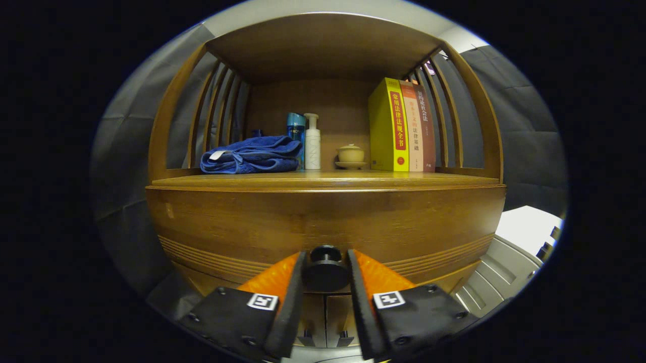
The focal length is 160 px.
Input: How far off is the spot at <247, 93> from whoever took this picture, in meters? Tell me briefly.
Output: The depth of the spot at <247, 93> is 0.456 meters.
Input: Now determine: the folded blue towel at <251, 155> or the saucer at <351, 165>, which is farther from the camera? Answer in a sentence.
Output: From the camera's viewpoint, the farther of the folded blue towel at <251, 155> and the saucer at <351, 165> is the saucer.
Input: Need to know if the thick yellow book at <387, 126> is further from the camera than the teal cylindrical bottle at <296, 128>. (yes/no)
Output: No
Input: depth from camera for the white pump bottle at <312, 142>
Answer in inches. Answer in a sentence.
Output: The range from the camera to the white pump bottle at <312, 142> is 18.7 inches.
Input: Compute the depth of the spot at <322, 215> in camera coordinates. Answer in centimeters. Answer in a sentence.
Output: The camera sees the spot at <322, 215> at a depth of 15.2 centimeters.
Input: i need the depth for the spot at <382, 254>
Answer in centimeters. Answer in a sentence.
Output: Relative to the camera, the spot at <382, 254> sits at a depth of 15.9 centimeters.
